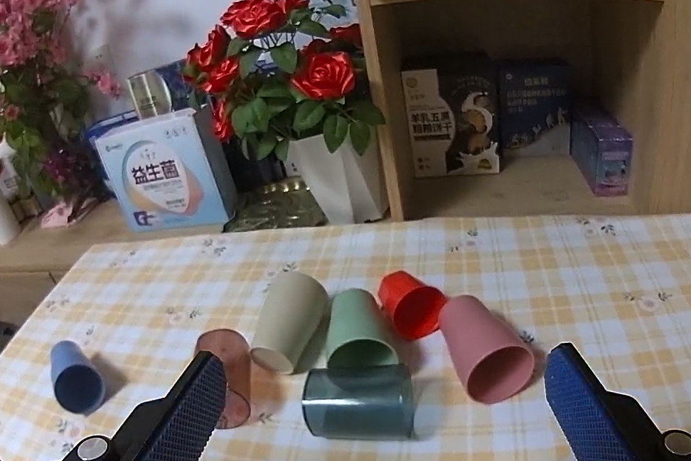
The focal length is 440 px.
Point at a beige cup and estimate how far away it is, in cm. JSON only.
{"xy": [290, 321], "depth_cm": 46.8}
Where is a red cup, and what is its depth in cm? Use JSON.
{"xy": [411, 303], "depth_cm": 48.6}
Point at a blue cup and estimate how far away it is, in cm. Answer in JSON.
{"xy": [75, 378], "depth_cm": 45.6}
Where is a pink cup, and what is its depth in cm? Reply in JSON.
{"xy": [485, 349], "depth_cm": 37.3}
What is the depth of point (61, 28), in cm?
88.1
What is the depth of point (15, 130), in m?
0.91
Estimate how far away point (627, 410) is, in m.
0.08
